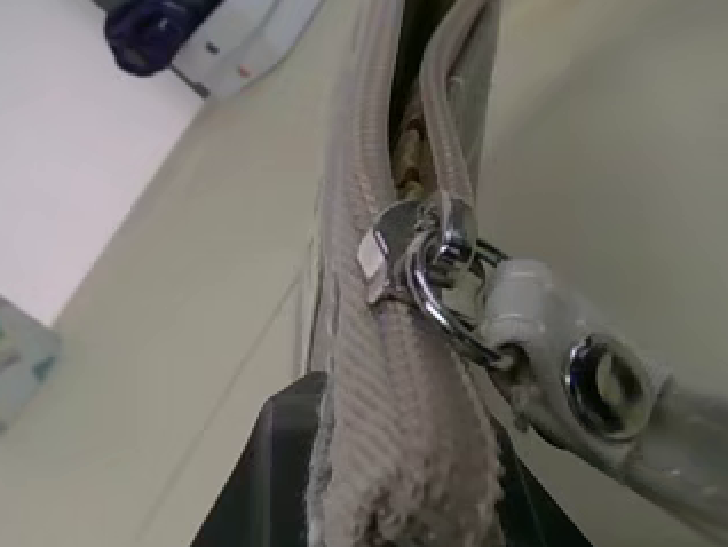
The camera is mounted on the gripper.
<question>Tell me the depth offset from pixel [417, 509] to pixel [433, 53].</question>
<answer>Roughly 5.8 centimeters.</answer>
<question>Tell me the distance from the camera to pixel [500, 319].</question>
<answer>I'd estimate 7.2 centimeters.</answer>
<question>Can you tell how much farther the camera is from pixel [223, 3] than from pixel [390, 282]?</question>
<answer>Roughly 52.4 centimeters.</answer>
<question>How far would I have to move to get from pixel [390, 282] to pixel [655, 426] in a straight line?</question>
<answer>It comes to 2.4 centimeters.</answer>
<question>What's the depth of pixel [655, 426] in this frame?</question>
<answer>7.5 centimeters.</answer>
<question>How far away from the viewer does pixel [582, 323] sit?</question>
<answer>The depth is 7.4 centimeters.</answer>
